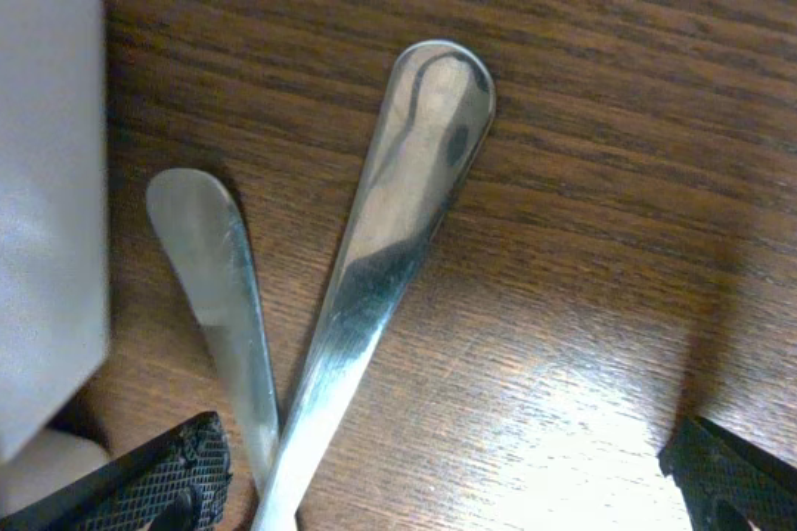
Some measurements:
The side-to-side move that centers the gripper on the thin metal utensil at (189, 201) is 5.0 cm to the left.
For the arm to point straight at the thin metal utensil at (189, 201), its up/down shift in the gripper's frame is 4.4 cm up.
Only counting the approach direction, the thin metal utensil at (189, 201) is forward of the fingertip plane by 1.7 cm.
